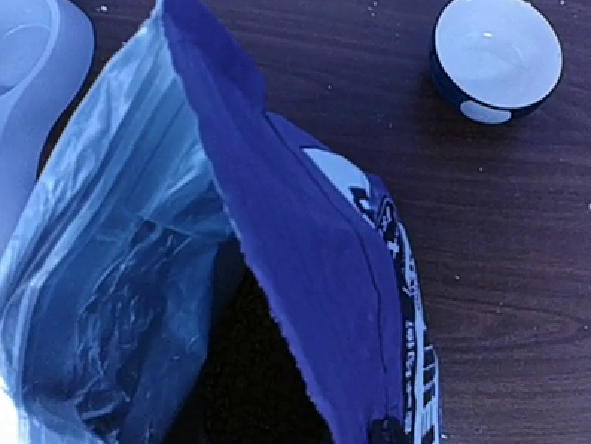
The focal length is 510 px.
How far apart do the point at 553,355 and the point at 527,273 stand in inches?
2.88

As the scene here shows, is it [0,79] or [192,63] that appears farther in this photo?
[0,79]

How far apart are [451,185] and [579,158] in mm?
127

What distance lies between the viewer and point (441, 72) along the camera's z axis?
36.6 centimetres

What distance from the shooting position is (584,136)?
404 mm

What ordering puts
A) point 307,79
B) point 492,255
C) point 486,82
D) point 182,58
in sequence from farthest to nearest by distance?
point 307,79, point 492,255, point 486,82, point 182,58

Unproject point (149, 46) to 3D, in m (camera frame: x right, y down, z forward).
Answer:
(-0.033, -0.037, 0.104)

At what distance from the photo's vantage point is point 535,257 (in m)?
0.39

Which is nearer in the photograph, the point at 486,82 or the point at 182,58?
the point at 182,58

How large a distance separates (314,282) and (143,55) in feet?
0.20

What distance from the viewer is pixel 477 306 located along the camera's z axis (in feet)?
1.26

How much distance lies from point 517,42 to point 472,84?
2.52 inches

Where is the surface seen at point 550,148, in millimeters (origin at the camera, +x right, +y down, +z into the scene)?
(224, -62, 404)

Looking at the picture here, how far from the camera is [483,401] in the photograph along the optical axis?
1.205 ft

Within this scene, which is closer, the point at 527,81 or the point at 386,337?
the point at 386,337

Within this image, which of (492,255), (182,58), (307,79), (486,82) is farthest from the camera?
(307,79)

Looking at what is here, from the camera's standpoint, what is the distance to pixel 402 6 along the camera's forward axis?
44.3 centimetres

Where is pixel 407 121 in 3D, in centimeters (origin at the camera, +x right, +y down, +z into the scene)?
(9.5, -8.6, 41.9)

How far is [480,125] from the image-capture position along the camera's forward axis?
414 millimetres

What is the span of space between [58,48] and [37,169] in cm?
11.2

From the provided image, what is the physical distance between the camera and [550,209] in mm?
393

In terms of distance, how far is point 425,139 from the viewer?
41.5 centimetres
